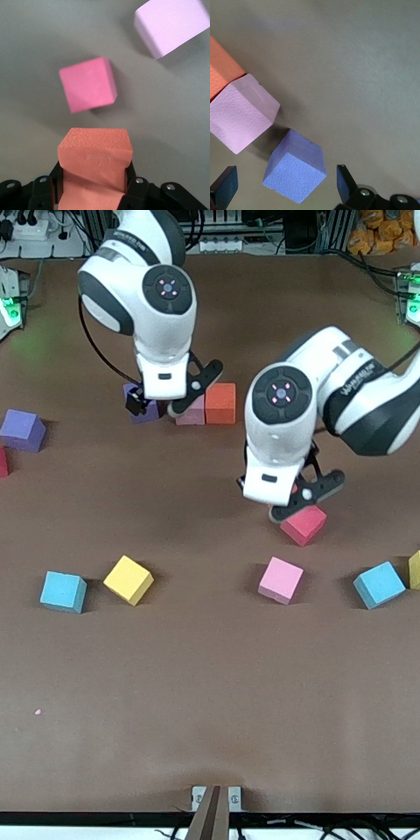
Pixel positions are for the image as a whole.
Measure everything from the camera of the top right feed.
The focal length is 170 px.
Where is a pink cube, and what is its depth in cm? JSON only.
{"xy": [238, 116], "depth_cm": 17.4}
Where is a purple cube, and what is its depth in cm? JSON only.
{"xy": [295, 168], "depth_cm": 19.8}
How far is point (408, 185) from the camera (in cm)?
27.9
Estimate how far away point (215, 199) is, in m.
0.11
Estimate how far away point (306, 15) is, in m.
0.20
